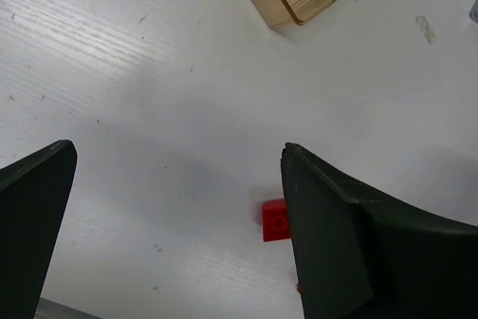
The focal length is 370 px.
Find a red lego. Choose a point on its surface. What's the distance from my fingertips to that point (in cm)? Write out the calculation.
Where the fingertips would meet: pixel (171, 152), depth ≈ 14.9 cm
Red lego: pixel (276, 225), depth ≈ 34.0 cm
Forward = object depth - fingertip depth = 34.0 - 14.9 = 19.1 cm
Right of the fingertips ≈ 8.8 cm
Down from the fingertips ≈ 8.8 cm
Straight-line distance = √(forward² + right² + down²) = √(19.1² + 8.8² + 8.8²) = 22.8 cm
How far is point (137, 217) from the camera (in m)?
0.34
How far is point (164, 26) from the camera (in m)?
0.33
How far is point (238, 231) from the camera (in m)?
0.36
